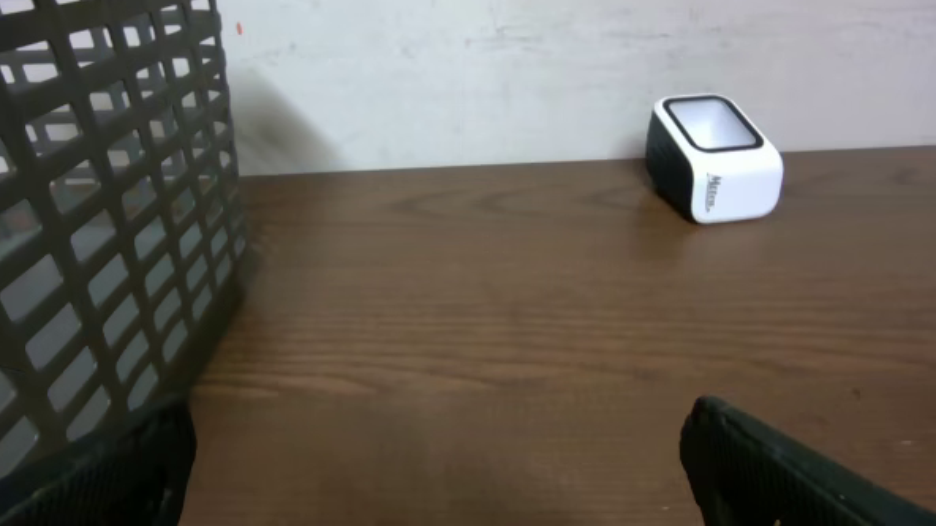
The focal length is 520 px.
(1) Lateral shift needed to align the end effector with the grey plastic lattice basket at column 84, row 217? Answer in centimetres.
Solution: Estimate: 14.2 cm left.
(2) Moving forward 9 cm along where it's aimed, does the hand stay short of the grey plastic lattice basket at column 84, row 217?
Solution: Yep
